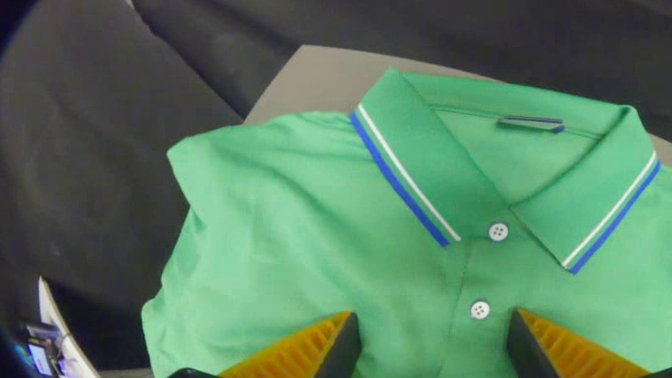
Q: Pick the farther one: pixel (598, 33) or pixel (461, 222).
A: Pixel (598, 33).
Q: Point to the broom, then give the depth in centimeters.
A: Not in view.
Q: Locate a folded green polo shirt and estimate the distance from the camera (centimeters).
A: (352, 233), 15.0 centimeters
